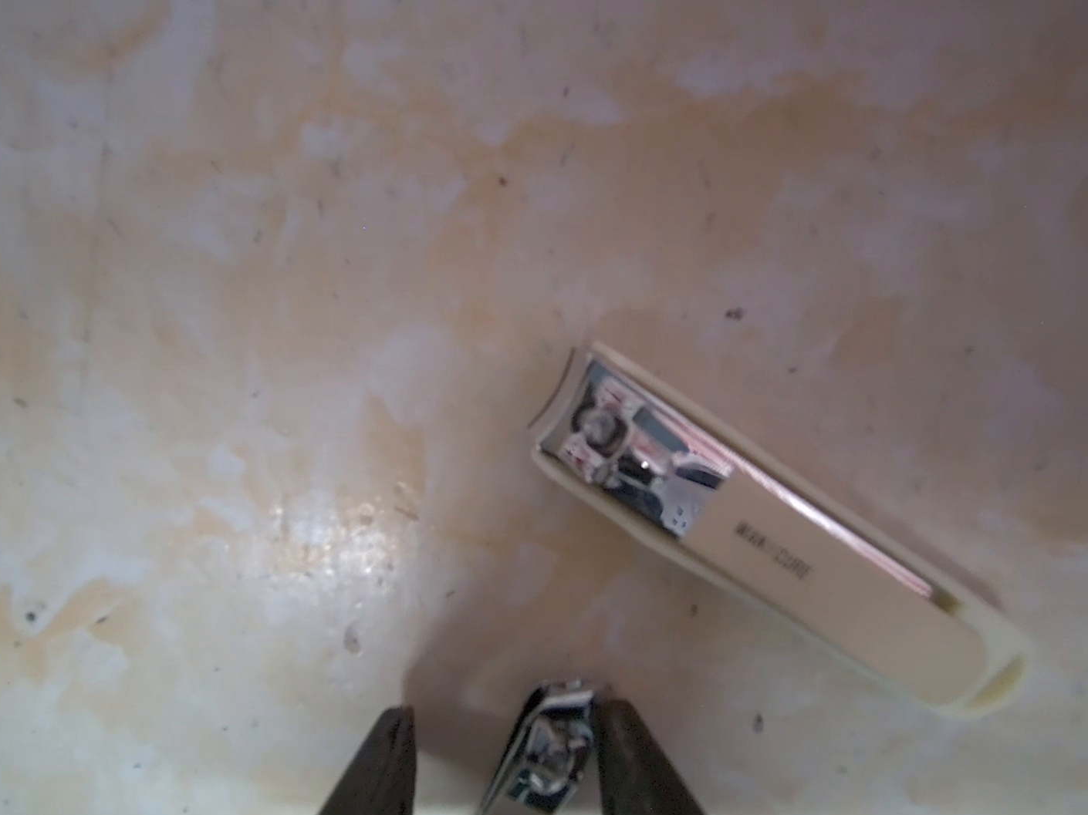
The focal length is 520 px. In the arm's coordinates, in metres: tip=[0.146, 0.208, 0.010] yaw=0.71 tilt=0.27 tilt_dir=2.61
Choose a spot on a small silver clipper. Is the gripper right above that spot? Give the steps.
Small silver clipper: at (537, 776)
Spot straight below the gripper: (497, 744)
Gap right in the image ≈ 0.007 m
Gap up in the image ≈ -0.002 m
Image right, in the arm's axes = (cos(yaw), sin(yaw)) = (cos(0.71), sin(0.71)) = (0.758, 0.652)
Image up, in the arm's axes = (-sin(yaw), cos(yaw)) = (-0.652, 0.758)
Move = gap right × image right + gap up × image up = 0.007 × (0.758, 0.652) + (-0.002) × (-0.652, 0.758) = (0.007, 0.003) m
New position = tip + move = (0.146, 0.208) + (0.007, 0.003) = (0.153, 0.211) m
Distance to move = √(0.007² + 0.003²) = 0.008 m
Lined up (within 0.02 m)? 0.008 < 0.02, so yes
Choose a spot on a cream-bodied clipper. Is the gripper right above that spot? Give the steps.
Cream-bodied clipper: at (788, 529)
Spot straight below the gripper: (497, 744)
Gap right in the image ≈ 0.042 m
Gap up in the image ≈ 0.044 m
Image right, in the arm's axes = (cos(yaw), sin(yaw)) = (cos(0.71), sin(0.71)) = (0.758, 0.652)
Image up, in the arm's axes = (-sin(yaw), cos(yaw)) = (-0.652, 0.758)
Move = gap right × image right + gap up × image up = 0.042 × (0.758, 0.652) + 0.044 × (-0.652, 0.758) = (0.003, 0.061) m
New position = tip + move = (0.146, 0.208) + (0.003, 0.061) = (0.149, 0.269) m
Distance to move = √(0.003² + 0.061²) = 0.061 m
Lined up (within 0.02 m)? 0.061 ≥ 0.02, so no
